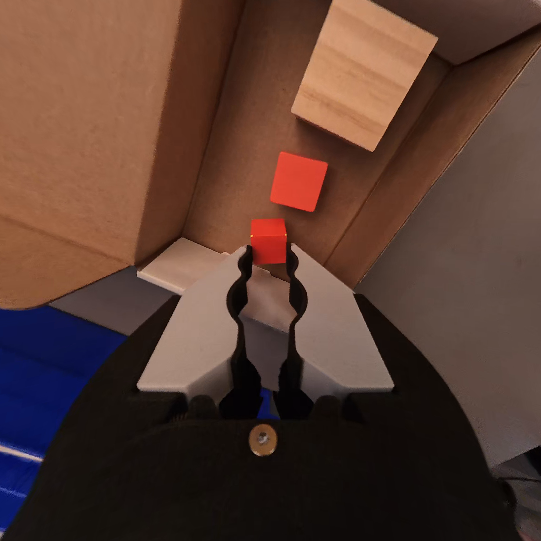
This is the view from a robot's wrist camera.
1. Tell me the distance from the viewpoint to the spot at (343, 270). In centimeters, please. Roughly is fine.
14 centimetres
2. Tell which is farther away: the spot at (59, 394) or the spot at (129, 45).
The spot at (59, 394)
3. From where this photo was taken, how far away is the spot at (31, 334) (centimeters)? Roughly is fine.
20 centimetres
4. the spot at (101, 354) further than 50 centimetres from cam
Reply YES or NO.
NO
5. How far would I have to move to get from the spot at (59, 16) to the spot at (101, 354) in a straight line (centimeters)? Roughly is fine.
21 centimetres
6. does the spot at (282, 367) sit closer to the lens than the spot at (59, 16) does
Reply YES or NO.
NO
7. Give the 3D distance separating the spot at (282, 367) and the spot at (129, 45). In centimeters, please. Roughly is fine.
23 centimetres
